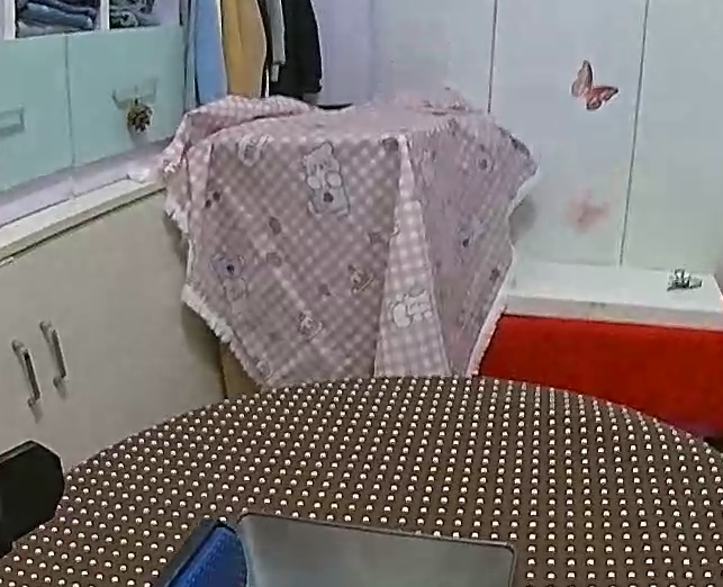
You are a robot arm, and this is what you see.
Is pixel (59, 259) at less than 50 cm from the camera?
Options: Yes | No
No

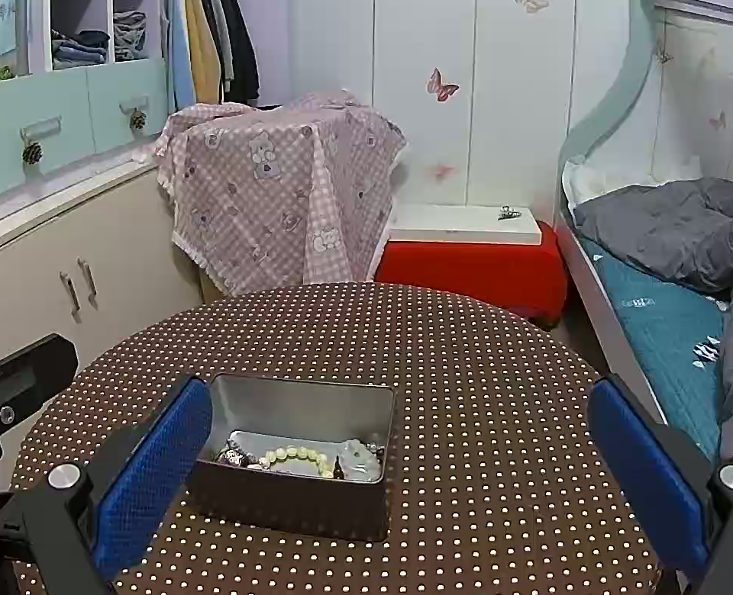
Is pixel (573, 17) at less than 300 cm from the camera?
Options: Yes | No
Yes

